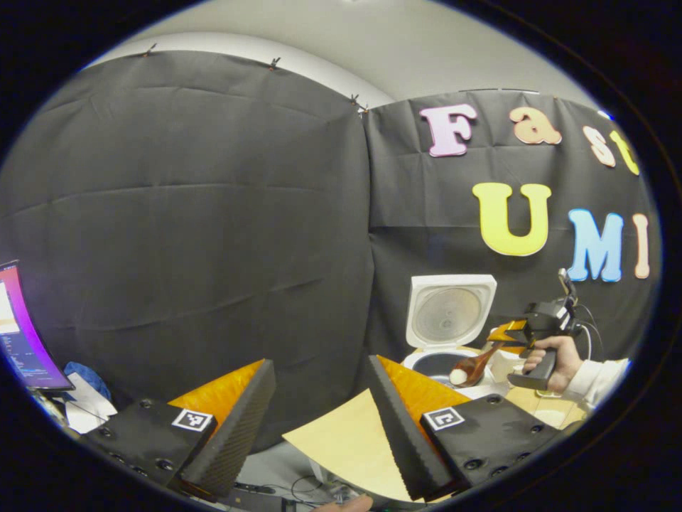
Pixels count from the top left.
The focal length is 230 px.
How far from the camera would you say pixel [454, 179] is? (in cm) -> about 92.7 centimeters
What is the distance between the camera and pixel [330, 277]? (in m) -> about 0.995 meters
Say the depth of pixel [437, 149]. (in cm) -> about 96.3 centimeters
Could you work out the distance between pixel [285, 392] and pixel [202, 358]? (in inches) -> about 17.5 inches
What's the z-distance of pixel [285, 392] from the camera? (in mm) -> about 811 millimeters
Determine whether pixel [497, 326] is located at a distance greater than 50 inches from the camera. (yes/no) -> no
